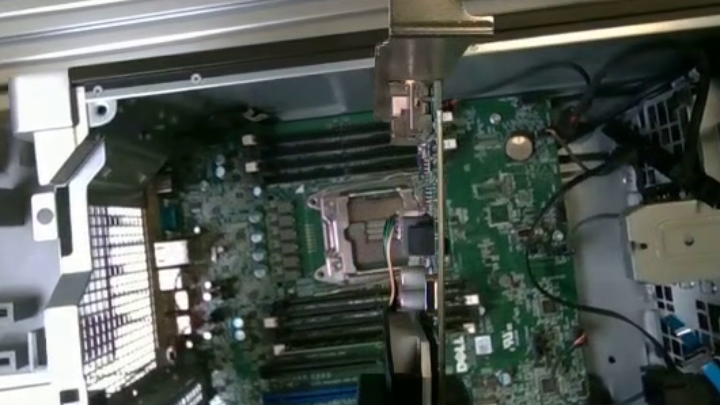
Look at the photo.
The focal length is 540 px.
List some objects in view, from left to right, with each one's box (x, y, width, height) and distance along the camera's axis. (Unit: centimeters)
metal drive bracket: [10, 72, 96, 235], 26.4 cm
black cable: [524, 151, 153, 219], 37.2 cm
black cable: [682, 72, 28, 107], 32.2 cm

